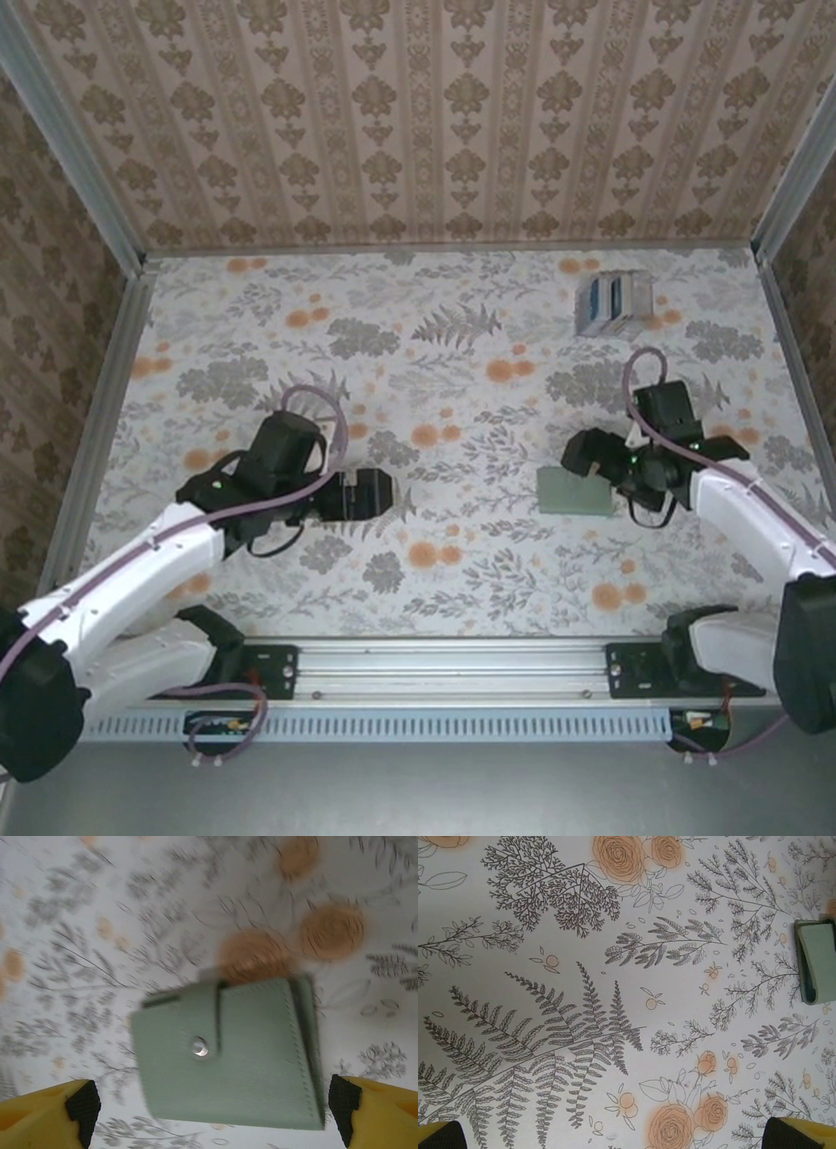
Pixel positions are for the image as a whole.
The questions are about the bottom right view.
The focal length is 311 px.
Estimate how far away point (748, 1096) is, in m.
0.252
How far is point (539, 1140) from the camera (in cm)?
17.6
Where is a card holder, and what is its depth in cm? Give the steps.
Position in the image: (828, 960)
Endpoints: (825, 918), (833, 1001)
Apparent span = sqrt((833 - 825)**2 + (1001 - 918)**2) = 83 px
Physical span ~ 8.4 cm
Depth = focal length * physical span / apparent span = 311 * 8.4 / 83 = 31.5 cm
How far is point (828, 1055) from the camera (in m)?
0.306
